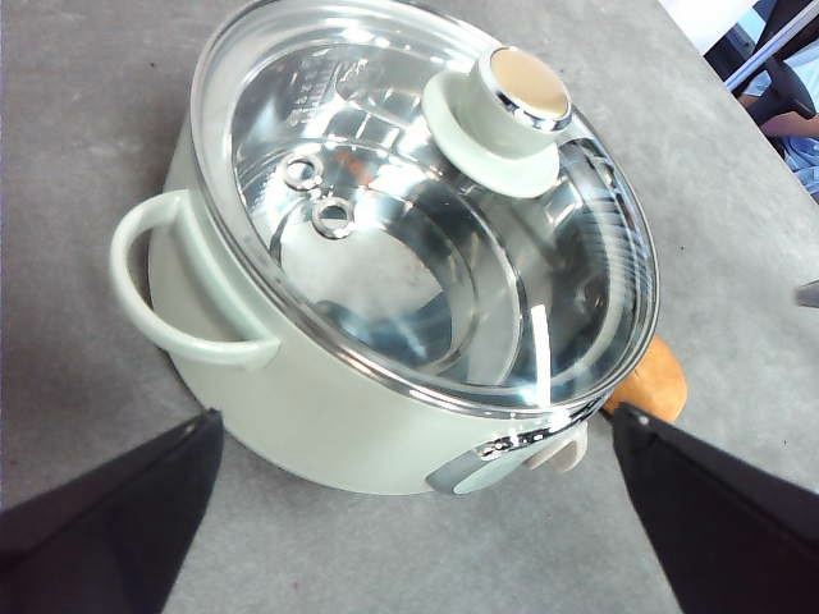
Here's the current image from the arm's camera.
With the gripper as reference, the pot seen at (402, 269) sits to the left.
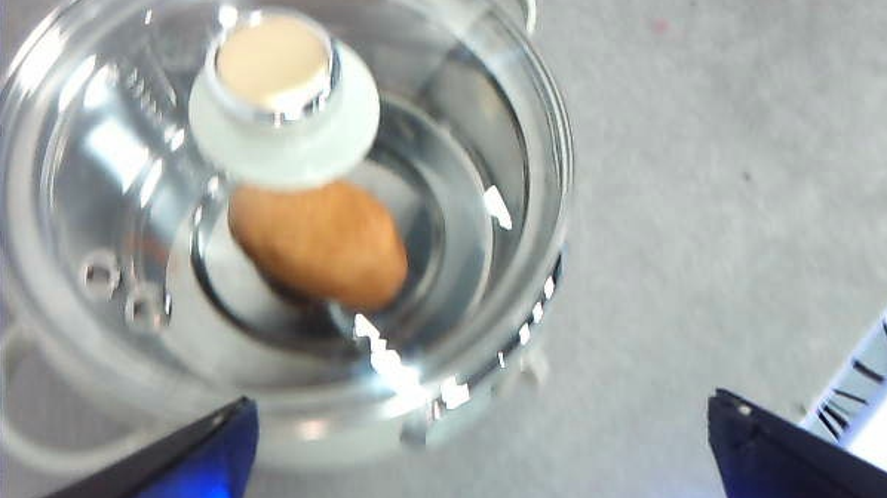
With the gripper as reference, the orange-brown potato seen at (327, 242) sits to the left.
